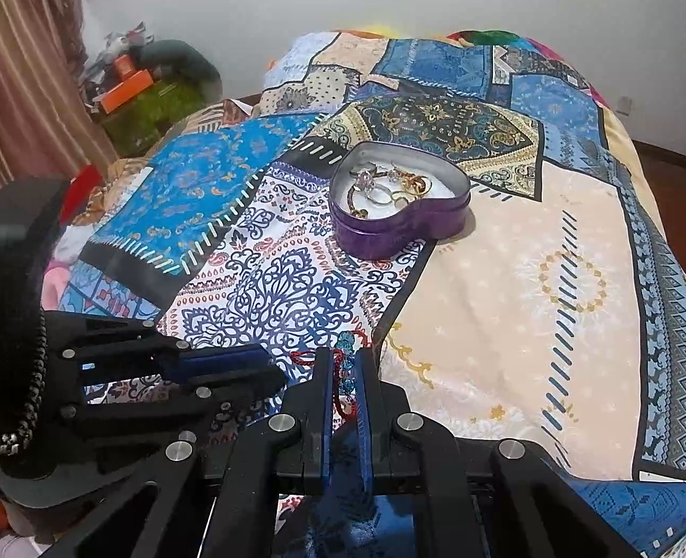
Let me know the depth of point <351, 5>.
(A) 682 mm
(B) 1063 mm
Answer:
B
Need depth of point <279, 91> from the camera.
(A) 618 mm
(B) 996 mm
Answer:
A
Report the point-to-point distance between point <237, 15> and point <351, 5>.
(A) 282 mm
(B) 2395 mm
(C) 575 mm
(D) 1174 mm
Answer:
C
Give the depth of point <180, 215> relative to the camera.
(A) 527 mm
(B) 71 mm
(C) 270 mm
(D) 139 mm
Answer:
C
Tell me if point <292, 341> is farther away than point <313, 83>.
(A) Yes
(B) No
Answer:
B
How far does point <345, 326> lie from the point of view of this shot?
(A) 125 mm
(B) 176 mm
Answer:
B
